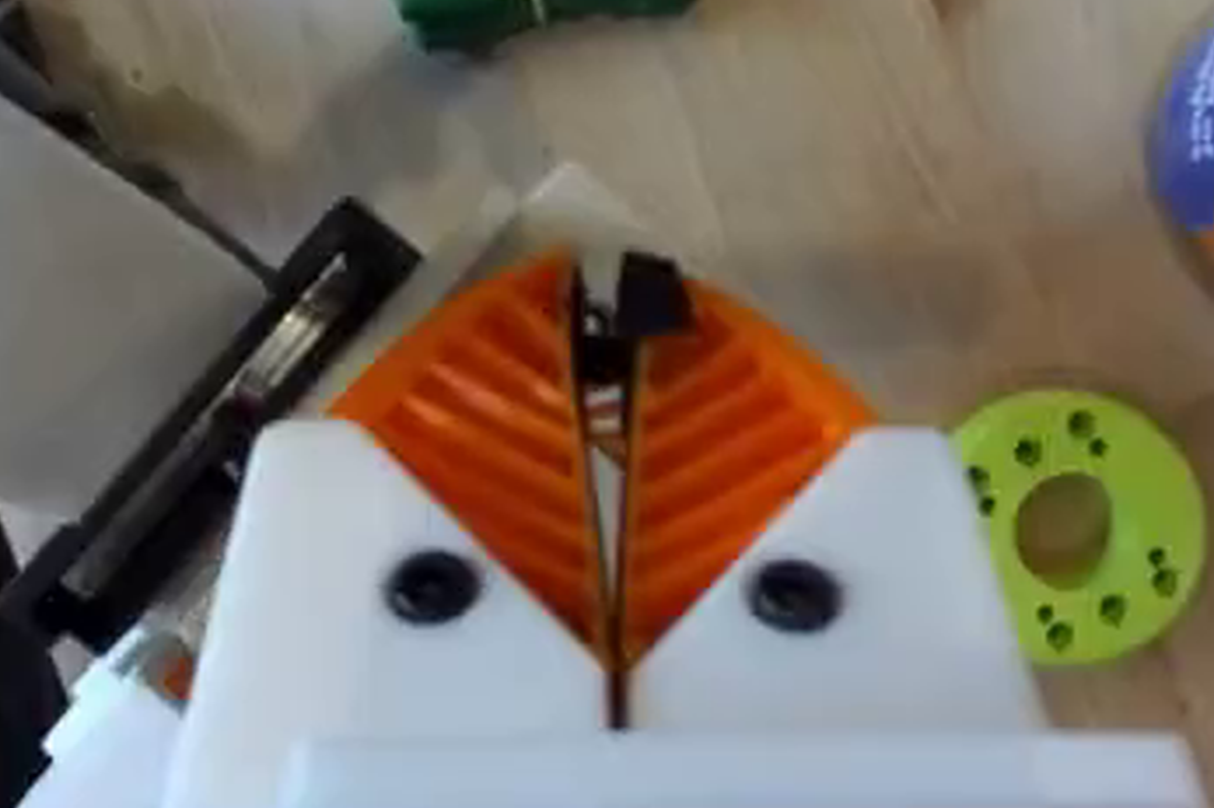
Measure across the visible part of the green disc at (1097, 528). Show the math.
Physical size ~ 8.8 cm
Edges: (1053, 389), (1136, 649)
Size in pixels = sqrt((1136 - 1053)**2 + (649 - 389)**2) = 273 px
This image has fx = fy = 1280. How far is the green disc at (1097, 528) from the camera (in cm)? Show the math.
Depth = focal length * physical size / size in pixels = 1280 * 8.8 / 273 = 41.3 cm
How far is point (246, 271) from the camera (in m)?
0.236
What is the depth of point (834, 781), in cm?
11.1
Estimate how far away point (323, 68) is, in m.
0.436
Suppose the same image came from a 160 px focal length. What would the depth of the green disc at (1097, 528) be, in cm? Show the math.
Depth = focal length * physical size / size in pixels = 160 * 8.8 / 273 = 5.2 cm
